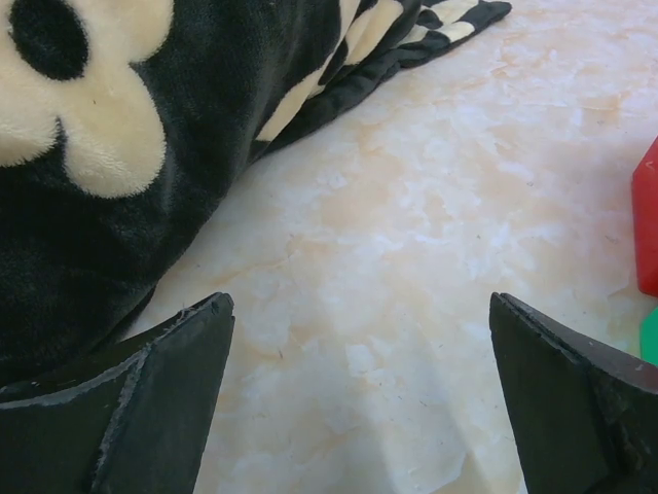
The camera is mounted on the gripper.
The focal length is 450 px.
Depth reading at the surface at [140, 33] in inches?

6.5 inches

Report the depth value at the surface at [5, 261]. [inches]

6.0 inches

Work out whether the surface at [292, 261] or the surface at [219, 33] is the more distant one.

The surface at [292, 261]

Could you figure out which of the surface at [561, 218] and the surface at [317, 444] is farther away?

The surface at [561, 218]

